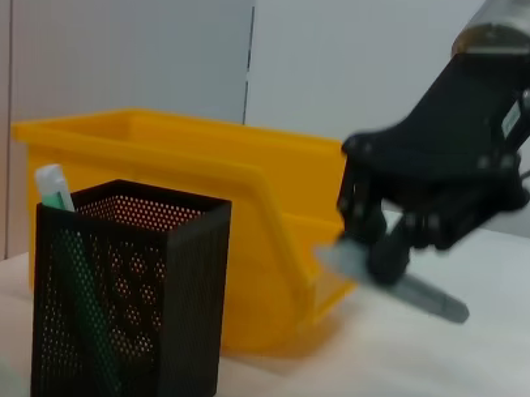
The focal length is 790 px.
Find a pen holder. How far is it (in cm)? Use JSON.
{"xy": [128, 265], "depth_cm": 36.6}
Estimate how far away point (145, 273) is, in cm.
36.4
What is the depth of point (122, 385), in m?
0.378
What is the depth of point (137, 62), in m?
0.747
